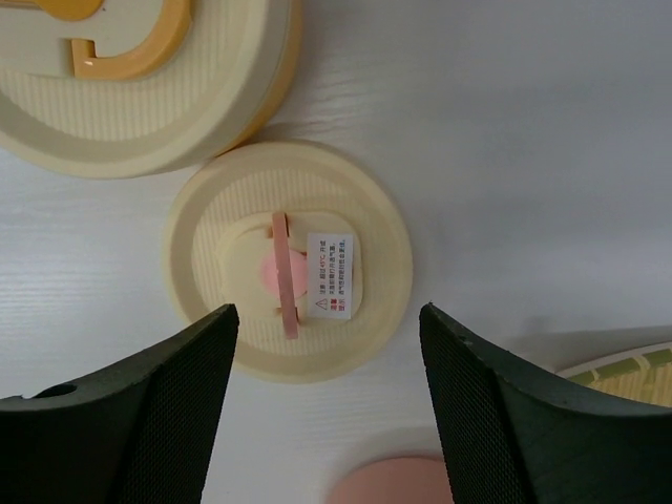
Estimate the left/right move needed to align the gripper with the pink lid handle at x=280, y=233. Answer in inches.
It comes to 0.8 inches left.
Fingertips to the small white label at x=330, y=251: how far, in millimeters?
Around 38 millimeters to the small white label at x=330, y=251.
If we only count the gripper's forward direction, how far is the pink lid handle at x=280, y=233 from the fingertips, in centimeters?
4.2 centimeters in the pointing direction.
